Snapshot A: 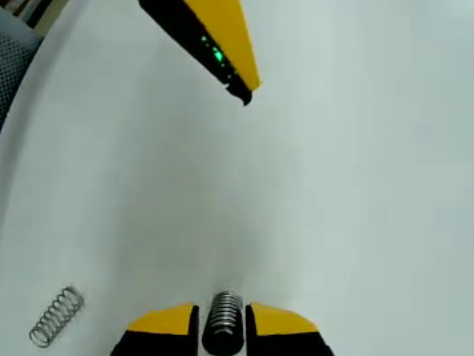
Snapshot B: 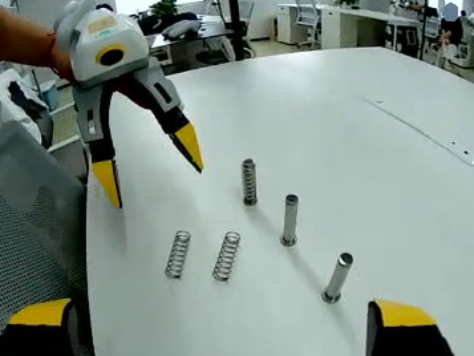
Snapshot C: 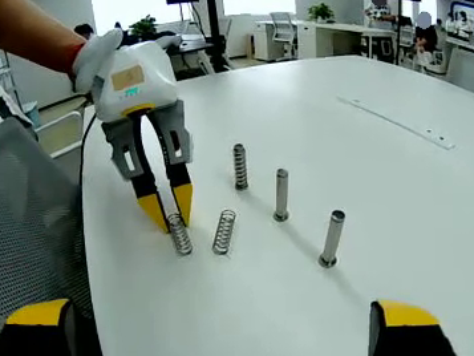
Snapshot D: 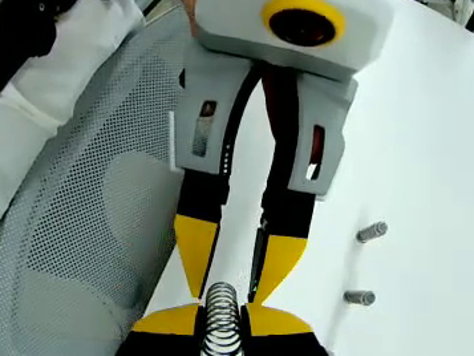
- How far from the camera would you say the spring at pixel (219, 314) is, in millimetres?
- 112mm.
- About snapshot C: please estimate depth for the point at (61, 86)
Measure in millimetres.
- 3651mm.
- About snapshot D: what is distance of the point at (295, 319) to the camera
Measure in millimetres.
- 91mm.
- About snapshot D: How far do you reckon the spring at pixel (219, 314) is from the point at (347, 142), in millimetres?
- 311mm.
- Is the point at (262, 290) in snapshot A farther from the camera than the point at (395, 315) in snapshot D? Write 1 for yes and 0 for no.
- 0
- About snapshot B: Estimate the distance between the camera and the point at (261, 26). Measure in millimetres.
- 4590mm.
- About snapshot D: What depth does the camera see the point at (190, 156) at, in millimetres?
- 130mm.
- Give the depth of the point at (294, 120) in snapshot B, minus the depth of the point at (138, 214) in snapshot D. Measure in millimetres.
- 183mm.
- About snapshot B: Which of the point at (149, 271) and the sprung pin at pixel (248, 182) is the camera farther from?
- The sprung pin at pixel (248, 182).
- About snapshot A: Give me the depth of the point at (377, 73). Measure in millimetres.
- 175mm.
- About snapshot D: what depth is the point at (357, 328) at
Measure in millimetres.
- 272mm.
